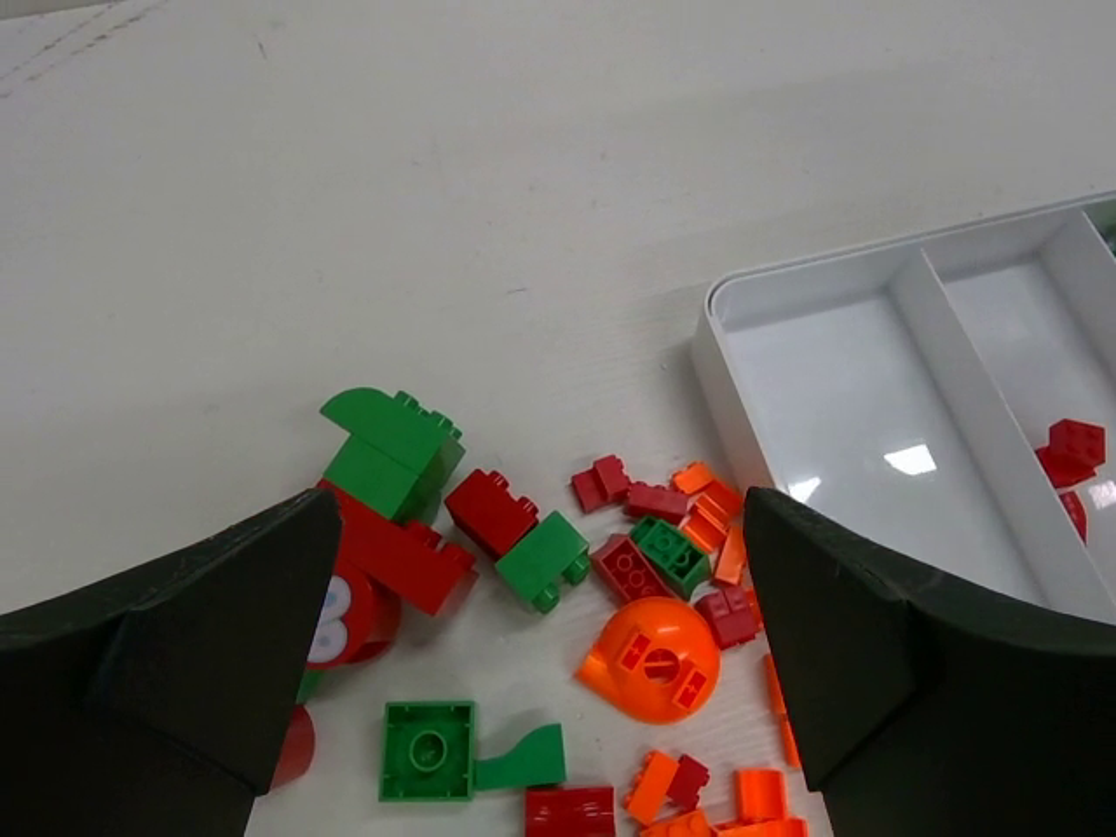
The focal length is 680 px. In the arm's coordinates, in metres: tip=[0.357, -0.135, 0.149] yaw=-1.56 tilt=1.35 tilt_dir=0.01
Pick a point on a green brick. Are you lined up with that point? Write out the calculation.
Green brick: pixel (551, 550)
Spot straight below the gripper: (547, 612)
Gap right in the image ≈ 0.002 m
Gap up in the image ≈ 0.020 m
Image right, in the arm's axes = (cos(yaw), sin(yaw)) = (cos(-1.56), sin(-1.56)) = (0.011, -1.000)
Image up, in the arm's axes = (-sin(yaw), cos(yaw)) = (1.000, 0.011)
Move = gap right × image right + gap up × image up = 0.002 × (0.011, -1.000) + 0.020 × (1.000, 0.011) = (0.020, -0.002) m
New position = tip + move = (0.357, -0.135) + (0.020, -0.002) = (0.377, -0.137) m
Distance to move = √(0.020² + (-0.002)²) = 0.02010 m
Lined up (within 0.02 m)? 0.02010 ≥ 0.02, so no
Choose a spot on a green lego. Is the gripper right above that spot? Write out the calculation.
Green lego: pixel (428, 736)
Spot straight below the gripper: (547, 612)
Gap right in the image ≈ -0.041 m
Gap up in the image ≈ -0.043 m
Image right, in the arm's axes = (cos(yaw), sin(yaw)) = (cos(-1.56), sin(-1.56)) = (0.011, -1.000)
Image up, in the arm's axes = (-sin(yaw), cos(yaw)) = (1.000, 0.011)
Move = gap right × image right + gap up × image up = -0.041 × (0.011, -1.000) + (-0.043) × (1.000, 0.011) = (-0.043, 0.041) m
New position = tip + move = (0.357, -0.135) + (-0.043, 0.041) = (0.314, -0.094) m
Distance to move = √((-0.043)² + 0.041²) = 0.059 m
Lined up (within 0.02 m)? 0.059 ≥ 0.02, so no
